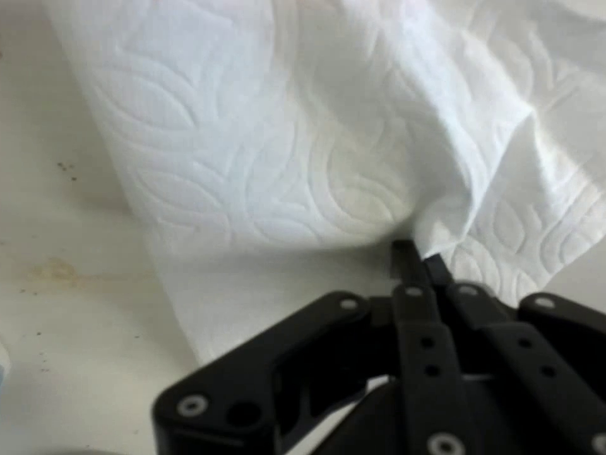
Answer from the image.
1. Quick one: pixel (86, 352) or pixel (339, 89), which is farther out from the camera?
pixel (86, 352)
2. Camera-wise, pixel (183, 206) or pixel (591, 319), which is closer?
pixel (591, 319)
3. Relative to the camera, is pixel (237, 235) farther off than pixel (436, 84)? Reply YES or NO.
YES
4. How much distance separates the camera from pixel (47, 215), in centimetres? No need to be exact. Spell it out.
eighteen centimetres
